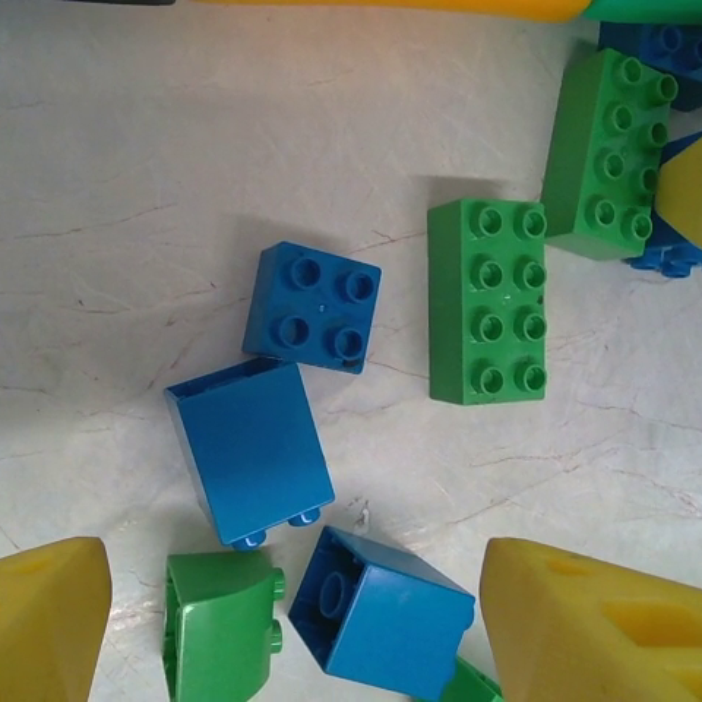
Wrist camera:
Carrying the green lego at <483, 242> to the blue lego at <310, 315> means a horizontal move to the left in the frame.
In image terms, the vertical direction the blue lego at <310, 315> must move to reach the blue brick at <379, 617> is down.
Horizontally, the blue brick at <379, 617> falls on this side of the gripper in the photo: right
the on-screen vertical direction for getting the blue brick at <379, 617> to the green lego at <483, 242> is up
